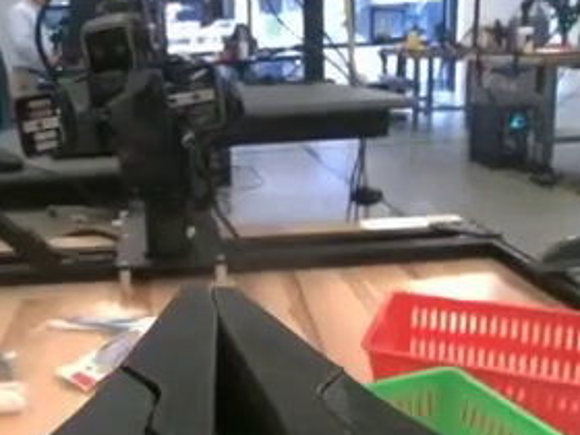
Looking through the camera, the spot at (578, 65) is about 4.582 meters away.
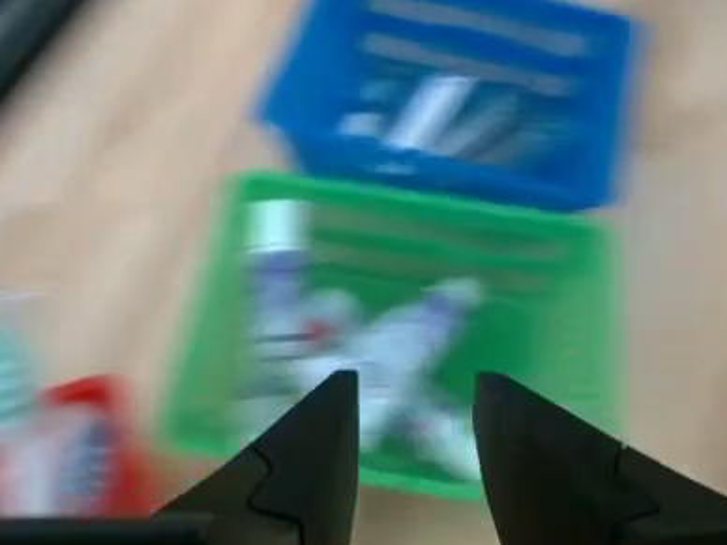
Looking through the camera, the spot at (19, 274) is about 0.286 meters away.
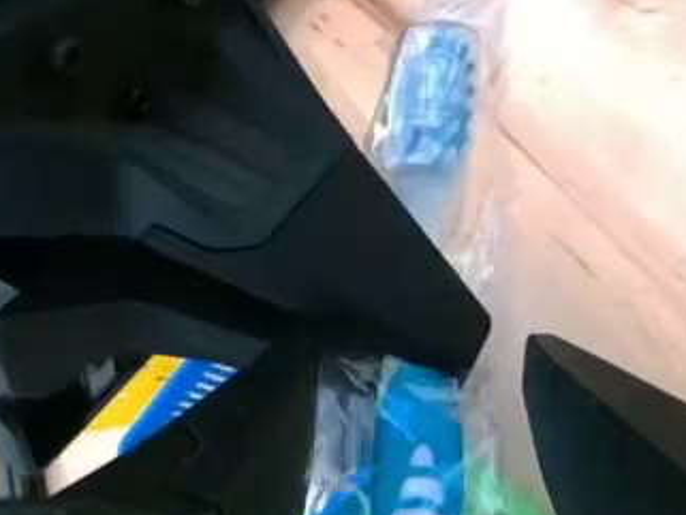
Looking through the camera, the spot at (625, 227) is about 0.271 meters away.
